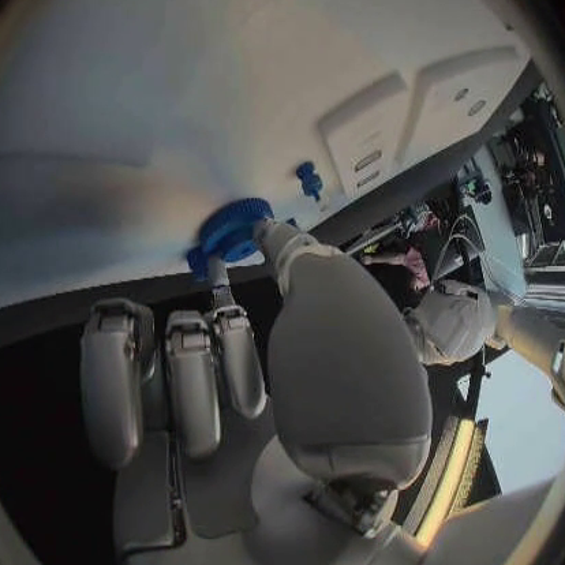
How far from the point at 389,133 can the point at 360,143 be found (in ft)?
0.081

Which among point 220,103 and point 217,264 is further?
point 217,264

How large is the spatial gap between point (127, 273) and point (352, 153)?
18.1cm

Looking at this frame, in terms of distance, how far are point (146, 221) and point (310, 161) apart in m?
0.105

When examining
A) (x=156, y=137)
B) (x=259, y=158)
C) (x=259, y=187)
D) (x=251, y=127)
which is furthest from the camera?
(x=259, y=187)

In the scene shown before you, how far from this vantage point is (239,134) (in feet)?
0.227

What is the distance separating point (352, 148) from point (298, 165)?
3.6cm

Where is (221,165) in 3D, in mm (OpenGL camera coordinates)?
(-29, 46, -81)

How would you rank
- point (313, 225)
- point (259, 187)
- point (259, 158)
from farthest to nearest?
point (313, 225)
point (259, 187)
point (259, 158)

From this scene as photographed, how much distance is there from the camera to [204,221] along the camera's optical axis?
0.117m

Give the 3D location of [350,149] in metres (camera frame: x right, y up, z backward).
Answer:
(0.043, 0.067, -0.102)

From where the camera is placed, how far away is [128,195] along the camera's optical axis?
2.41 inches

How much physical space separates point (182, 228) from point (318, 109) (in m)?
0.099

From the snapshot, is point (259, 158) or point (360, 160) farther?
point (360, 160)

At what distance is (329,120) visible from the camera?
0.081 metres

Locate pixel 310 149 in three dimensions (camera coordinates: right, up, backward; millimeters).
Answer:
(18, 65, -101)

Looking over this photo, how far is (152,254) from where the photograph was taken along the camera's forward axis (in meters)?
0.115

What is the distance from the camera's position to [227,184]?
97 millimetres

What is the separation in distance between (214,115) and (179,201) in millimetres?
47

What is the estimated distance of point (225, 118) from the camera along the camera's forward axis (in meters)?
0.058

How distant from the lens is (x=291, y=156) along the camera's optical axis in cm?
10.1

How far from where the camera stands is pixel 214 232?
11.7 cm

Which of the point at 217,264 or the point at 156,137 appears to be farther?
the point at 217,264
